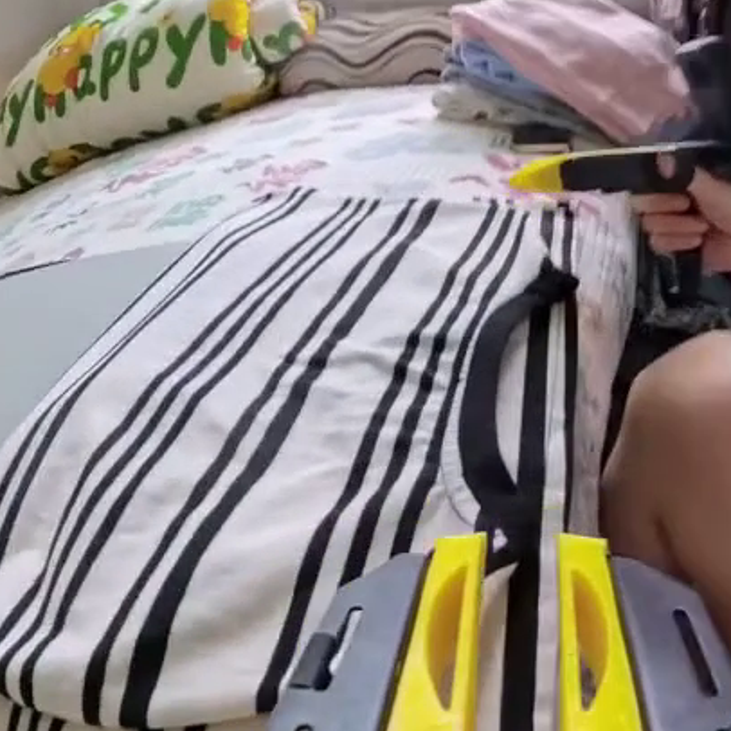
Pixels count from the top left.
**Of the point at column 245, row 721 and the point at column 521, row 429, which is a longer way from the camera? Answer in a sentence.**
When the point at column 245, row 721 and the point at column 521, row 429 are compared by camera distance, the farther is the point at column 521, row 429.

**Where along the depth axis is the point at column 548, row 283, counting from the camera in millimetres? Answer in a sentence.**
The point at column 548, row 283 has a depth from the camera of 358 millimetres.

**Guess how far the point at column 724, row 717 is from the lens. [millimetres] Answer in a sentence.**
The camera's distance to the point at column 724, row 717 comes out to 49 millimetres.

**For this image, is the camera closer to the point at column 600, row 265 or not, when compared with the point at column 559, row 451? (Y/N)**
N

